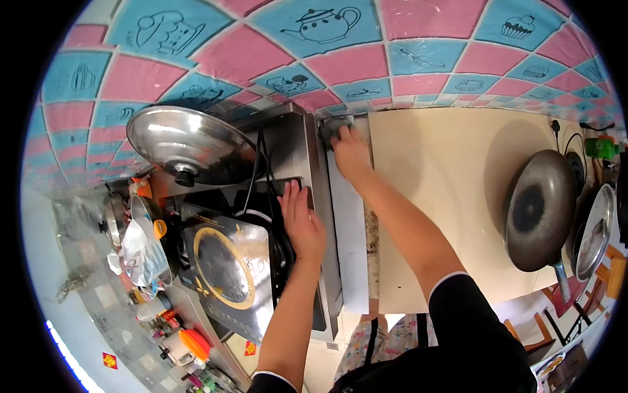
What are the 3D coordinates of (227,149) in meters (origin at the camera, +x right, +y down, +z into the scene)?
(-0.169, -0.082, 0.302)

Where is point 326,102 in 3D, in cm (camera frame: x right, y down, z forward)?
(-0.4, -19.1, 37.1)

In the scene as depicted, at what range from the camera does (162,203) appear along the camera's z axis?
0.668 meters

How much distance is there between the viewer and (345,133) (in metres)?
0.451

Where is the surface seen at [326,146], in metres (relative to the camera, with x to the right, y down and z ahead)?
(-0.006, -0.135, 0.517)

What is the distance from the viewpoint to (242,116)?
362 millimetres

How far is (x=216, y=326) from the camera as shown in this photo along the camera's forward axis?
80.8 cm

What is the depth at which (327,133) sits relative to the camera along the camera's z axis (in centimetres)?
47.6

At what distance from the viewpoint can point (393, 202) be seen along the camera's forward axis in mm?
353

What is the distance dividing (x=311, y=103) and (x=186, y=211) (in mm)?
366

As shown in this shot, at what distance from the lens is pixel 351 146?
41.0 centimetres

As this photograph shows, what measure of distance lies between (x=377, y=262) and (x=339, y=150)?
13.12 inches

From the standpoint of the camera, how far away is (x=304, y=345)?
291 millimetres

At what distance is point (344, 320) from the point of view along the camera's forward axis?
1.412 meters

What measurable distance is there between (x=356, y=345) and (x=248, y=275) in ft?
1.504

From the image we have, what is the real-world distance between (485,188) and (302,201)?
0.458m
